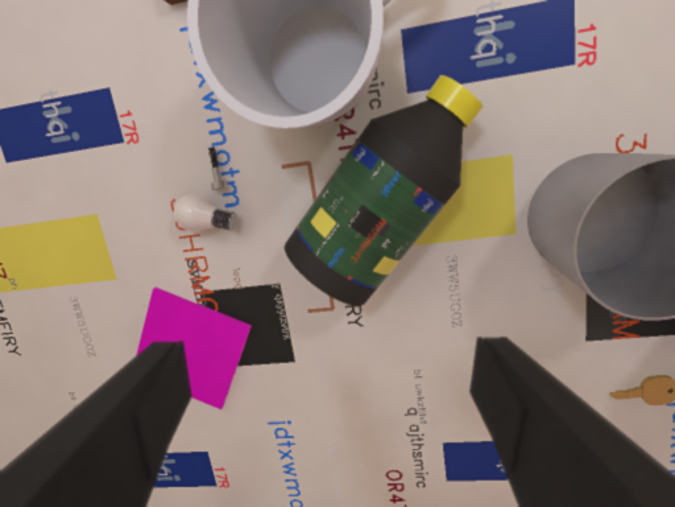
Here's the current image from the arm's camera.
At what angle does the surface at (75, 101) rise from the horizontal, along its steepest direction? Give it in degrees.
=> 0
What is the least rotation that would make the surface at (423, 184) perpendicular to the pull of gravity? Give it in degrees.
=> 21
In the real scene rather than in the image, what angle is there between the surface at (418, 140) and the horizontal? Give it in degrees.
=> 38
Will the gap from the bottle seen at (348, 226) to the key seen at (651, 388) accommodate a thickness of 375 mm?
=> No.
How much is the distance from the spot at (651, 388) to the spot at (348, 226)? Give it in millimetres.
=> 254
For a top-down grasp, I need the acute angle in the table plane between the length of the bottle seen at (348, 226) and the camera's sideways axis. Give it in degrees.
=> 55
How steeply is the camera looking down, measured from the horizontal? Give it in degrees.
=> 73
